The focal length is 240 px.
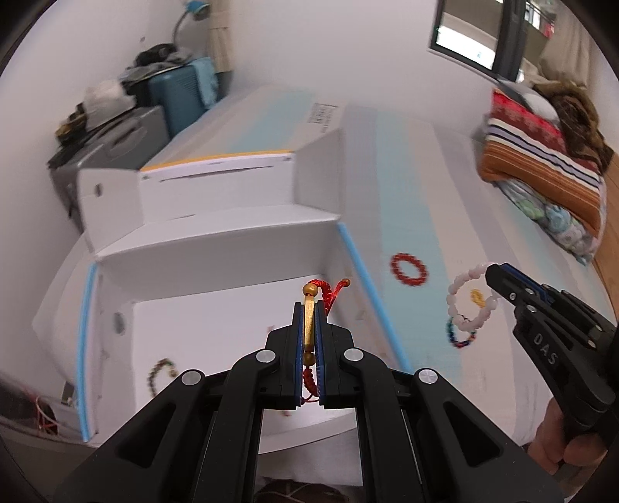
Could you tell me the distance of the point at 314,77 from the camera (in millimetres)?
946

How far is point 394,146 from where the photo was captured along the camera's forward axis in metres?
0.786

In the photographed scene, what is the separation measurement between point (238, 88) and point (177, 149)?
70.8 cm

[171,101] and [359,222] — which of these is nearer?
[359,222]

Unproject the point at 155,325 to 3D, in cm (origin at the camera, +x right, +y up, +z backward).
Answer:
(-23.2, -10.8, -29.7)

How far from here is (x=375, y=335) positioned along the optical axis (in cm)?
24.5

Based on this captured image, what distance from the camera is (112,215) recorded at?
0.904 ft

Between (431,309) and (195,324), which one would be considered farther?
(431,309)

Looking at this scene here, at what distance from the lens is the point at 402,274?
41.2 cm

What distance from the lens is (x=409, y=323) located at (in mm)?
350

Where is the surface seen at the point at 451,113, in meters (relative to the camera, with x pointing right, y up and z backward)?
(0.752, 0.738, -0.911)

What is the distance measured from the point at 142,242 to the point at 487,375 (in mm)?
570

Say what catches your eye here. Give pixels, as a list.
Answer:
- dark-framed window [483, 35]
- floral pillow [542, 170]

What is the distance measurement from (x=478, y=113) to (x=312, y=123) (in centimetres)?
92.1

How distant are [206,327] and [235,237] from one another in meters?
0.144

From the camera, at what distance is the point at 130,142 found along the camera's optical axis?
1.846 feet

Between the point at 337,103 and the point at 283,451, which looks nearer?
the point at 283,451

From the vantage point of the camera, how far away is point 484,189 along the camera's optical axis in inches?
28.38
